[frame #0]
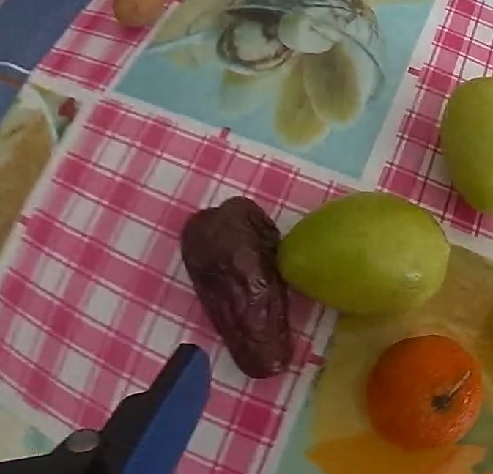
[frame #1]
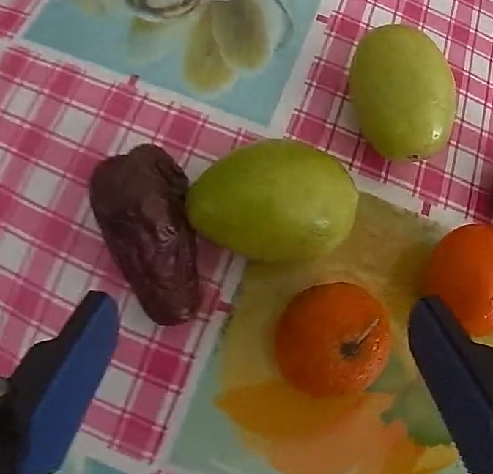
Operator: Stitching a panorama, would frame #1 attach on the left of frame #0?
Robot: No
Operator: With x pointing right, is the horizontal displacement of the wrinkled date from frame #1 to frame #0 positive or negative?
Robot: Positive
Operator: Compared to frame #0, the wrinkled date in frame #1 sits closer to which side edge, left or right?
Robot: Left
